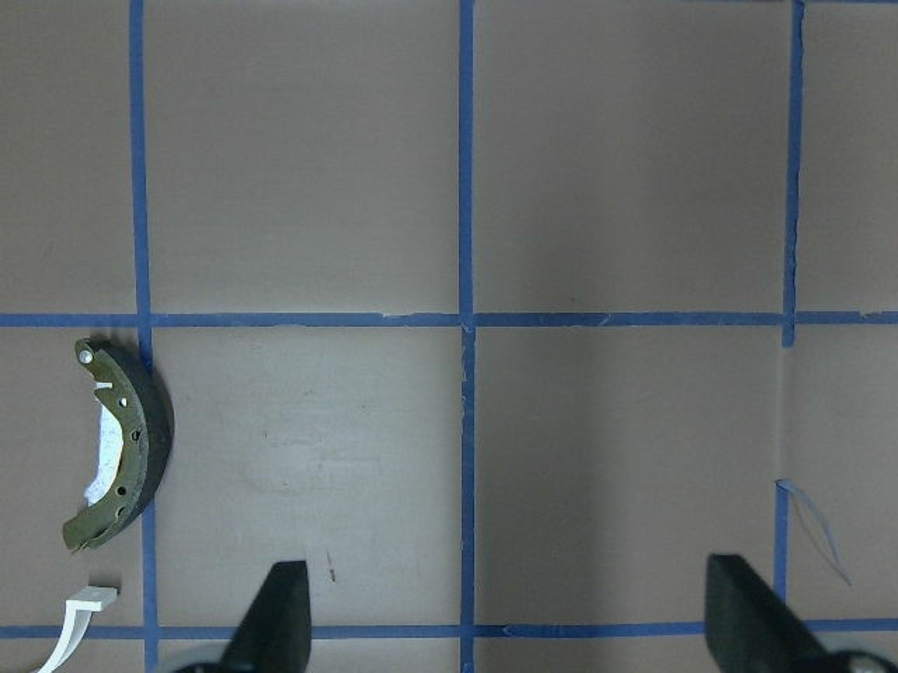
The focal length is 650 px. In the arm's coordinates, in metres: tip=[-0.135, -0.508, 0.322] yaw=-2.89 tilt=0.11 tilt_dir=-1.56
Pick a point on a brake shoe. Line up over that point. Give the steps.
Brake shoe: pixel (132, 447)
Where the gripper would land: (462, 411)
Offset right in the image ≈ -0.240 m
Offset up in the image ≈ -0.020 m
Image right, in the arm's axes = (cos(yaw), sin(yaw)) = (cos(-2.89), sin(-2.89)) = (-0.969, -0.249)
Image up, in the arm's axes = (-sin(yaw), cos(yaw)) = (0.249, -0.969)
Move = offset right × image right + offset up × image up = -0.240 × (-0.969, -0.249) + (-0.020) × (0.249, -0.969) = (0.228, 0.079) m
New position = tip + move = (-0.135, -0.508) + (0.228, 0.079) = (0.093, -0.429) m
Length of the move = √(0.228² + 0.079²) = 0.241 m
Already lined up (within 0.02 m)? 0.241 ≥ 0.02, so no
